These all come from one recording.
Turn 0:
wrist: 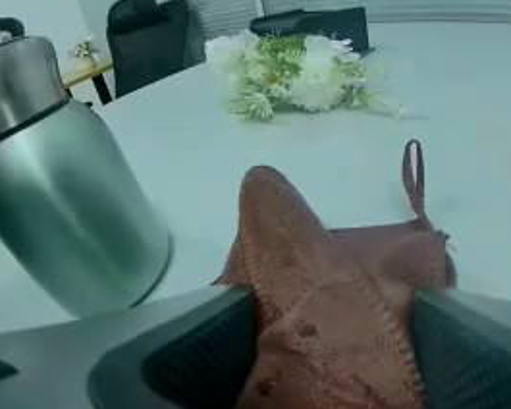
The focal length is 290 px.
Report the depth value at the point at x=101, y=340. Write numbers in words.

seven centimetres

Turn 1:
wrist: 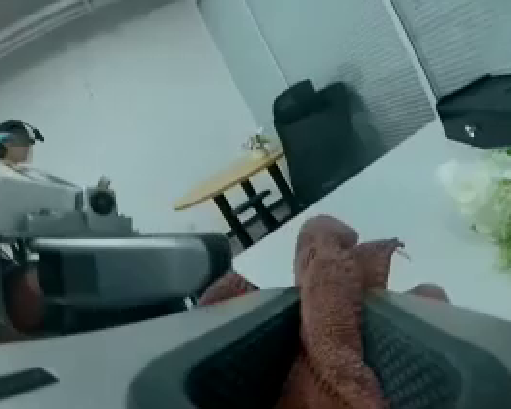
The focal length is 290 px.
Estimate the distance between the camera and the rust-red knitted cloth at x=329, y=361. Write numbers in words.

nine centimetres

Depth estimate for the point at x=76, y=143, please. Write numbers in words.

two hundred seventy-two centimetres

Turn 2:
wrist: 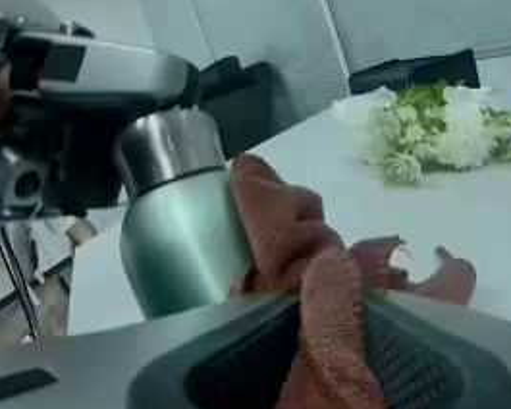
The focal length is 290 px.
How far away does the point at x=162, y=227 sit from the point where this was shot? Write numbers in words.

twelve centimetres

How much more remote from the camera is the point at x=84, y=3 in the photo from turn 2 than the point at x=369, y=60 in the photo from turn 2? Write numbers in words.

one hundred thirty-eight centimetres

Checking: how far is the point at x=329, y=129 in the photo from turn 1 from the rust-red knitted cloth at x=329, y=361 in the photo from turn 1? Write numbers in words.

one hundred thirty-seven centimetres

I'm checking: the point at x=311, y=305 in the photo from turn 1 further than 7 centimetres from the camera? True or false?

true

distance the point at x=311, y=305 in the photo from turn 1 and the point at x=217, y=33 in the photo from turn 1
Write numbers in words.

two hundred ninety-four centimetres

